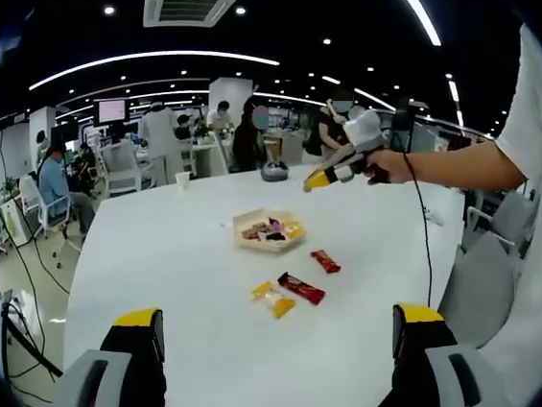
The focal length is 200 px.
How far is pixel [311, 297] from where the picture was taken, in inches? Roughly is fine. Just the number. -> 13
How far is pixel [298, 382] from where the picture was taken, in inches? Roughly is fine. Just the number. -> 7
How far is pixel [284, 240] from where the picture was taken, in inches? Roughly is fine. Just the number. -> 19
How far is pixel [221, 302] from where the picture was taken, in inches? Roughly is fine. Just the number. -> 13
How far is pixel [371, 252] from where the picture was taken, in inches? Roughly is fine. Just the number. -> 19
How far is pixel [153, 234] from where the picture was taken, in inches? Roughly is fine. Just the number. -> 20
